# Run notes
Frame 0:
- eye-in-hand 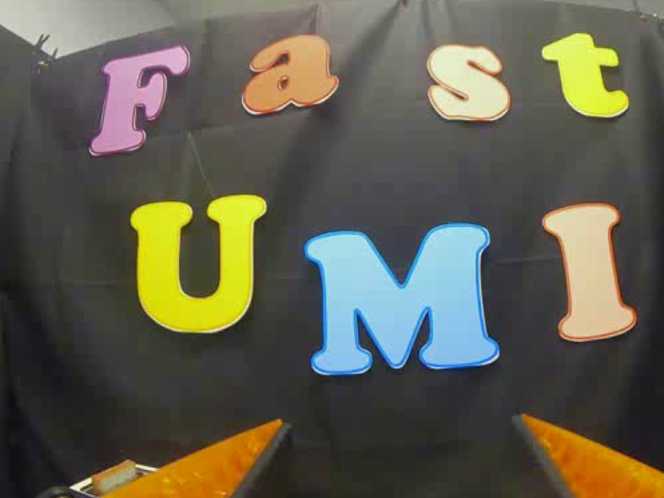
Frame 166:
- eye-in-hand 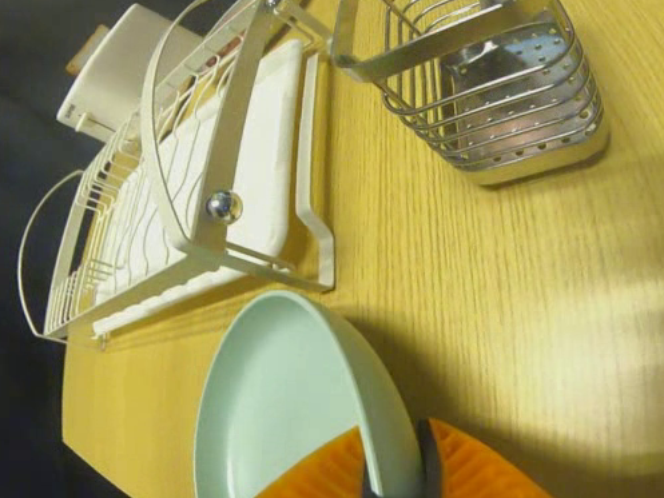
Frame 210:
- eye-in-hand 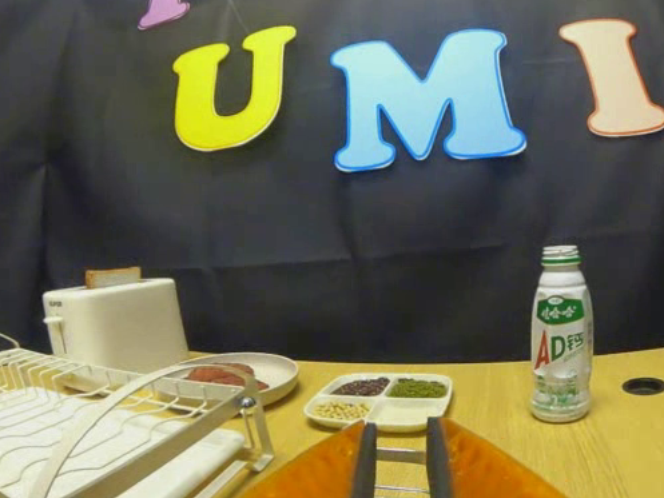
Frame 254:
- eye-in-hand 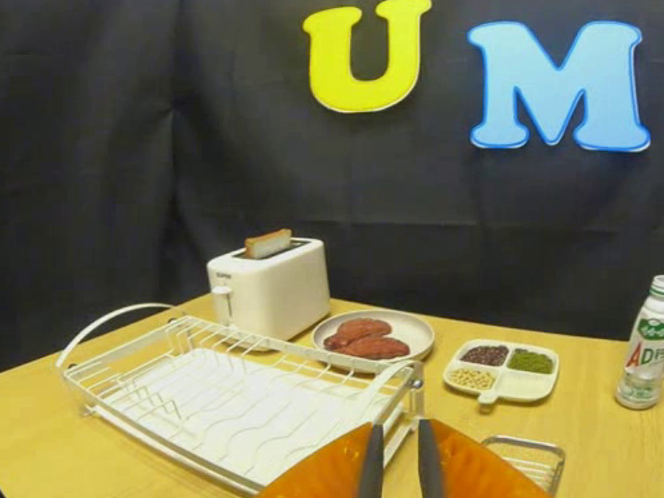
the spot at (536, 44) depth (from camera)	66.5 centimetres.
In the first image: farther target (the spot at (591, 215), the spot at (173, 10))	The spot at (173, 10).
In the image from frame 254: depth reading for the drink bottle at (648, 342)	38.0 centimetres.
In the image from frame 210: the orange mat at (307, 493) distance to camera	9.4 centimetres.
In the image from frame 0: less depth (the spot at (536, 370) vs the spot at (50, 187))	The spot at (536, 370).
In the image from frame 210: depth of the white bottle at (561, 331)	32.6 centimetres.
